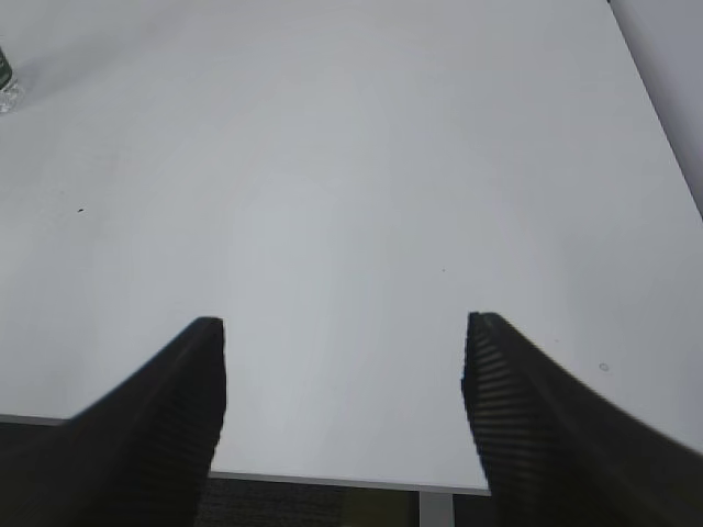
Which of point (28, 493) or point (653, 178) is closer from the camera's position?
point (28, 493)

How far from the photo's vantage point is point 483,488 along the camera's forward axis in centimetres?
33.1

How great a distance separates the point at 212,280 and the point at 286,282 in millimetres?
54

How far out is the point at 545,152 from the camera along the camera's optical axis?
49.4 centimetres

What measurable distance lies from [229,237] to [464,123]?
0.253 m

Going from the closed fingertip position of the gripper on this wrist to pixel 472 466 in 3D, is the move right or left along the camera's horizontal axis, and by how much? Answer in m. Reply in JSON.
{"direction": "right", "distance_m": 0.075}

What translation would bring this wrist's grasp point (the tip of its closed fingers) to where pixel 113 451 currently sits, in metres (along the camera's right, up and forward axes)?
(-0.030, -0.002, -0.051)

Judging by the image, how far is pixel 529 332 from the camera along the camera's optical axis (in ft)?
1.284

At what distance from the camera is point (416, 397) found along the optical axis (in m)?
0.360

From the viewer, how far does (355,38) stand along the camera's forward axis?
1.958 feet

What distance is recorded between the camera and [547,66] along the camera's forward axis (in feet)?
1.846

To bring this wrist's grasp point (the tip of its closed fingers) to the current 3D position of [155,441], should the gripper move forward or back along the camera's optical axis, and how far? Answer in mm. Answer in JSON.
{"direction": "back", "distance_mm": 41}

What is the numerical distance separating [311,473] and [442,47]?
0.459 meters

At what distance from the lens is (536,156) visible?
492 millimetres

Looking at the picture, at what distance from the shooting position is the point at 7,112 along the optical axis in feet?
1.607

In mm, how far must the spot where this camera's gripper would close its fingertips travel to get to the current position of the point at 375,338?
267

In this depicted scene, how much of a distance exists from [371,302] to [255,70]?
0.953 ft

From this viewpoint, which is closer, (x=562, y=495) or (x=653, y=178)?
(x=562, y=495)

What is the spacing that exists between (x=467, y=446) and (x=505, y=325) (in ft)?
0.860

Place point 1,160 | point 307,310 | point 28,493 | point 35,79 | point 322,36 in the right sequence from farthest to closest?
point 322,36 > point 35,79 > point 1,160 > point 307,310 > point 28,493

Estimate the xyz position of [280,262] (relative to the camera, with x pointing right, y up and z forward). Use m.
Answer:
(-0.057, -0.015, 0.417)

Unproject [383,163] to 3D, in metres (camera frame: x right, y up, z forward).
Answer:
(0.027, 0.073, 0.489)

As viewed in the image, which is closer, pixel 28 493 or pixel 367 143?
pixel 28 493

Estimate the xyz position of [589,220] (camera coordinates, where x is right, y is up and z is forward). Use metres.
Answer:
(0.194, 0.019, 0.447)

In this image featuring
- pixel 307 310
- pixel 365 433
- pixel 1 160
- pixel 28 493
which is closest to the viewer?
pixel 28 493

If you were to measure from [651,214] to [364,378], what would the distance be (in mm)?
281

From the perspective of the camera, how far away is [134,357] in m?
0.363
